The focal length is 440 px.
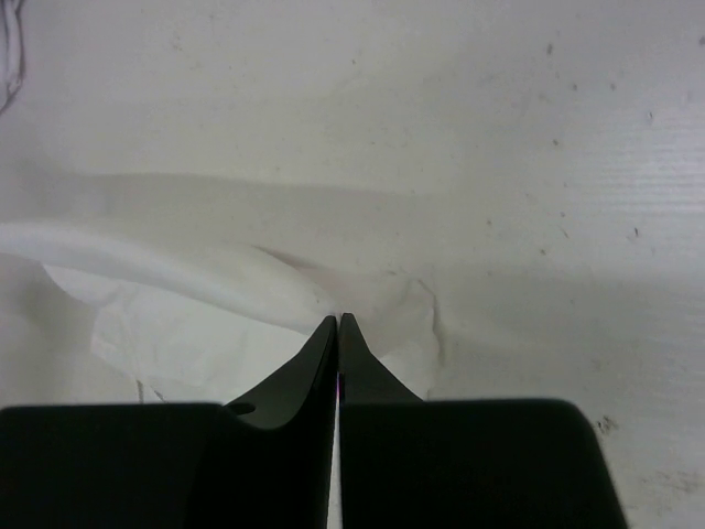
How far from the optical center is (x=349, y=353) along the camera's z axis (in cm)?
10.7

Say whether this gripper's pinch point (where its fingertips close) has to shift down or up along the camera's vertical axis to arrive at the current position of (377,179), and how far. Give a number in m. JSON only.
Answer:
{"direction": "up", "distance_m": 0.067}

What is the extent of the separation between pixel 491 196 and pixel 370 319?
90 mm

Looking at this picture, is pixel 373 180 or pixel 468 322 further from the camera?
pixel 373 180

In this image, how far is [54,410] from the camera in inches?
1.35

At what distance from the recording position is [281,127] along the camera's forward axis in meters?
0.269

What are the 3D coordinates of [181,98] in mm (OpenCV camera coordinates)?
(-131, -128, 324)

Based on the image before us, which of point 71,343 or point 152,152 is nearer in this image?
point 152,152

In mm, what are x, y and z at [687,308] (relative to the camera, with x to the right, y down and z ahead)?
(125, 15, 160)

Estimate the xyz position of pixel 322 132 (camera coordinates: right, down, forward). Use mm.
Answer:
(-19, -79, 252)

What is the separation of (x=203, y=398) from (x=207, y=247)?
0.115m

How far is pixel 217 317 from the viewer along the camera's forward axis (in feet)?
1.013

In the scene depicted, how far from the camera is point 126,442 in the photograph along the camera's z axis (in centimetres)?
3.2

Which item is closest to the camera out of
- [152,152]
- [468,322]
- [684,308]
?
[684,308]

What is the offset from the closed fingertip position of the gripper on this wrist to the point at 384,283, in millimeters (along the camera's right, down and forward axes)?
(21, -11, 83)

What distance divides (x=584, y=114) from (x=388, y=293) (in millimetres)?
121

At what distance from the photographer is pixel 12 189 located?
0.512 metres

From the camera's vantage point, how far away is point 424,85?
8.47 inches

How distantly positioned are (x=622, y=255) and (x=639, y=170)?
0.033 m

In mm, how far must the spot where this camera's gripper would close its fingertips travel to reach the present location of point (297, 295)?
113

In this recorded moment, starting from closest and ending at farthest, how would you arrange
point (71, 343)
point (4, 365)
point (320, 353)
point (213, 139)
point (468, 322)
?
point (320, 353)
point (468, 322)
point (213, 139)
point (71, 343)
point (4, 365)

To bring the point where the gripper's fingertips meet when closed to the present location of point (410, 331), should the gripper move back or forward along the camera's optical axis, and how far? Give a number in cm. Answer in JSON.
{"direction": "forward", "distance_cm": 7.4}

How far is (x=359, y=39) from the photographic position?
235 mm

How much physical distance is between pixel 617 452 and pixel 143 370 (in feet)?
1.120

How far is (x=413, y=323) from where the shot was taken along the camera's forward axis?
0.729 feet

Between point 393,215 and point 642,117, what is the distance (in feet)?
0.375
